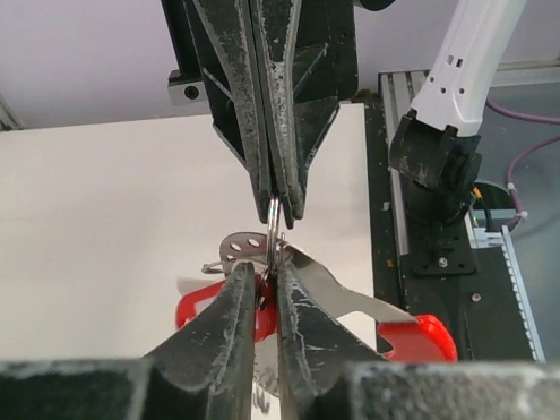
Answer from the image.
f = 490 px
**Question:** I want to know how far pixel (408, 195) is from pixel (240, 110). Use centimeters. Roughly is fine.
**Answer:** It comes to 49 cm.

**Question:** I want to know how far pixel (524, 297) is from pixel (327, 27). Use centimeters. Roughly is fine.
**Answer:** It comes to 45 cm.

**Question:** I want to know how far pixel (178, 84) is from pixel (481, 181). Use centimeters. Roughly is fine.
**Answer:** It comes to 54 cm.

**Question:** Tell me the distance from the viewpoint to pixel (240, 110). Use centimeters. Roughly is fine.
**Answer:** It's 14 cm away.

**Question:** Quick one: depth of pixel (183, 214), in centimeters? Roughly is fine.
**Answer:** Looks like 70 cm.

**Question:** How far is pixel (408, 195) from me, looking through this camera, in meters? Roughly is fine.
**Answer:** Looks like 0.60 m.

